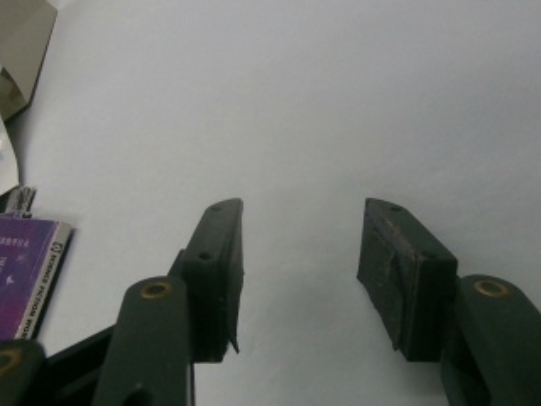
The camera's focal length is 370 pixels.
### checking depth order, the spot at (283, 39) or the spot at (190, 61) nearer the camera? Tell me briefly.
the spot at (283, 39)

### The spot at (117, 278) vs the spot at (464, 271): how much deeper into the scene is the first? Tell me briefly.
About 2.8 inches further away.

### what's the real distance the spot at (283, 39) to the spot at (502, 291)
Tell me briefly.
My estimate is 5.7 inches.

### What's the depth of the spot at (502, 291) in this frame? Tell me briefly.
It's 2.6 inches away.

